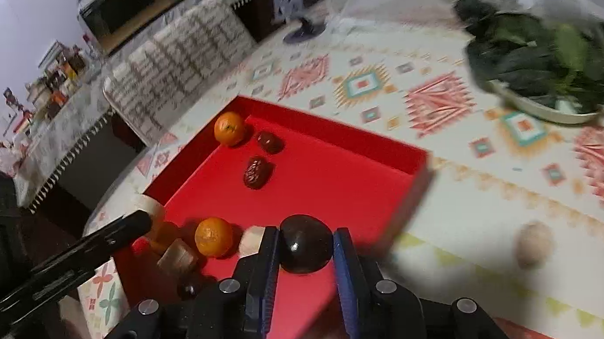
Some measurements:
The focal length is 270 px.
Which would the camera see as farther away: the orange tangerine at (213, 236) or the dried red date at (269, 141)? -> the dried red date
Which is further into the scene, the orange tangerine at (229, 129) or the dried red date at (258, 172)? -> the orange tangerine
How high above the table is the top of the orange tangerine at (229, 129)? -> 36 mm
